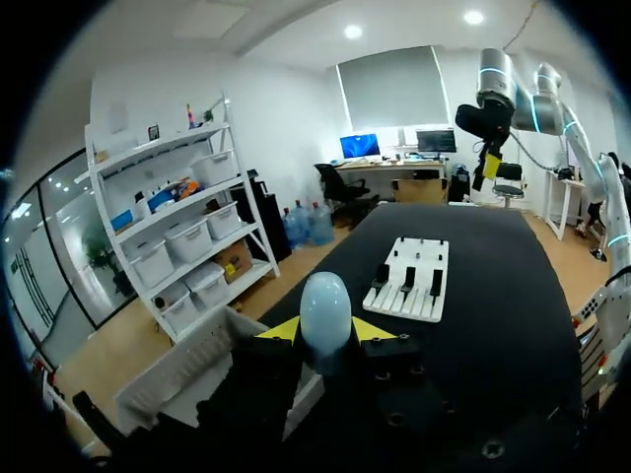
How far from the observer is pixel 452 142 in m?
2.111

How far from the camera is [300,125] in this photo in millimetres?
2539

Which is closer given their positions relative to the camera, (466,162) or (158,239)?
(158,239)

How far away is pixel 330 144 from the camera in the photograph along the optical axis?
311.1cm

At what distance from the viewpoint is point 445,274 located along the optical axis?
414mm

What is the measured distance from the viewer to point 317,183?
299.6 cm

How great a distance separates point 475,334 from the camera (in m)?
0.258

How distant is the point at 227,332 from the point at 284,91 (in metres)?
2.891

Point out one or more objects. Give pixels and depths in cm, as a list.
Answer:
- case (325,308): 8.7 cm

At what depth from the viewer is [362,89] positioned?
100.72 inches

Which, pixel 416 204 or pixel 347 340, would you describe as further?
pixel 416 204

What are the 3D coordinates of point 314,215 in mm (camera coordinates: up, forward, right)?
(277, 2262, -124)

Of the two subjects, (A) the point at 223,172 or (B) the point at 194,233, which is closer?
(B) the point at 194,233

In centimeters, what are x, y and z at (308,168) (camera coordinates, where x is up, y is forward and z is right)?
(100.3, 278.6, -24.1)

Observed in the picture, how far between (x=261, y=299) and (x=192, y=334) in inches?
57.69

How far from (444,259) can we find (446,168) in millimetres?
2546

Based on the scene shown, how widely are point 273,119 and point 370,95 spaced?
1555 mm

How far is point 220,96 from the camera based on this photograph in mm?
1576
